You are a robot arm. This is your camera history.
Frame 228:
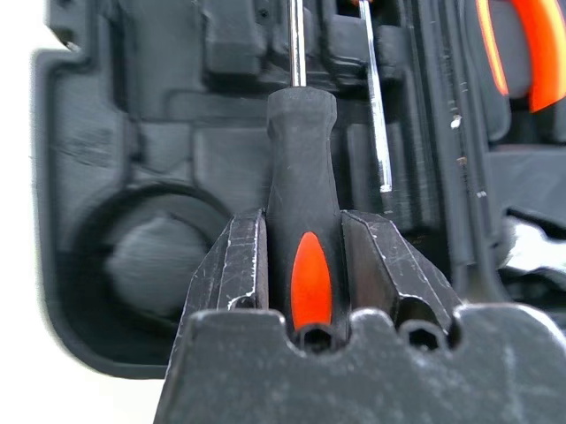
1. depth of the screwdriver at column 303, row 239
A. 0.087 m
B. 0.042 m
A. 0.087 m
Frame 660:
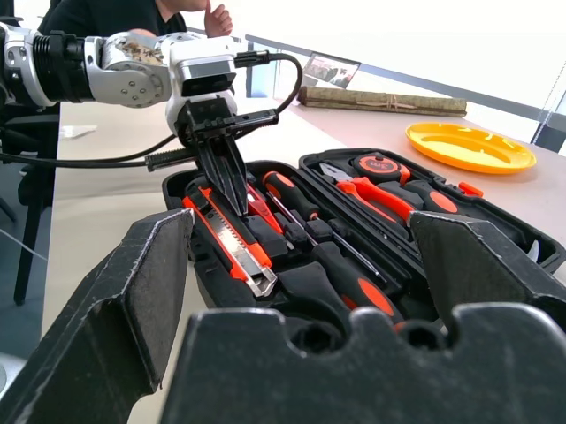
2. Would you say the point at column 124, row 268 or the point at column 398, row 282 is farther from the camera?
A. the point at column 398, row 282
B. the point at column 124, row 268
A. the point at column 398, row 282
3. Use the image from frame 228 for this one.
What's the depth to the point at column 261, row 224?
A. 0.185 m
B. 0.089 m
B. 0.089 m
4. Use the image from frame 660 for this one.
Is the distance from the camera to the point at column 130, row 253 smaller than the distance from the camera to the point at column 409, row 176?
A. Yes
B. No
A. Yes
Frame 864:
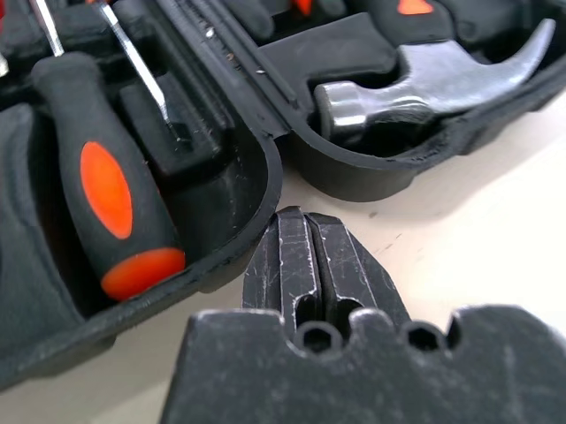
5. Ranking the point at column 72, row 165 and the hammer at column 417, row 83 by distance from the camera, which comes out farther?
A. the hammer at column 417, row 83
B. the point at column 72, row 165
A. the hammer at column 417, row 83
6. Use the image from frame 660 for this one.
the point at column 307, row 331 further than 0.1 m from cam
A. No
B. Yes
A. No
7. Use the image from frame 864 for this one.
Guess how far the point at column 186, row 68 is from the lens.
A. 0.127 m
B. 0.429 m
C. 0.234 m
A. 0.127 m
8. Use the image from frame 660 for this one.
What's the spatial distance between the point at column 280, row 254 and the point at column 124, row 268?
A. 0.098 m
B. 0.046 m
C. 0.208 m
C. 0.208 m
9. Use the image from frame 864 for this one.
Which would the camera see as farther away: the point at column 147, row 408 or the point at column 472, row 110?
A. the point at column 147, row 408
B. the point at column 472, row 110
B. the point at column 472, row 110
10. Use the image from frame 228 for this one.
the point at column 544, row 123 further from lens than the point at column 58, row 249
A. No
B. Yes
B. Yes
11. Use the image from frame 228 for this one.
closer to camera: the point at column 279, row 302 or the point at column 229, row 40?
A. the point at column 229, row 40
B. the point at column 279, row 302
B. the point at column 279, row 302
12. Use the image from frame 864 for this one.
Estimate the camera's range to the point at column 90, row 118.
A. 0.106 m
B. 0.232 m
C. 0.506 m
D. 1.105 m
A. 0.106 m
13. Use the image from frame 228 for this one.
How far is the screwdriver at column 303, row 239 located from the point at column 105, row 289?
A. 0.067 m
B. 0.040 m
A. 0.067 m
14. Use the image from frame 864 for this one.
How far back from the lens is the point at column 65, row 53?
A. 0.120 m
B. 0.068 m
A. 0.120 m
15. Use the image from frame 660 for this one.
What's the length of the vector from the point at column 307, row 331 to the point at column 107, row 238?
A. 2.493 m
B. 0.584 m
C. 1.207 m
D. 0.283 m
D. 0.283 m
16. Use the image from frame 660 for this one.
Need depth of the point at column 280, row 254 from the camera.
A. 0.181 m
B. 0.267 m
B. 0.267 m
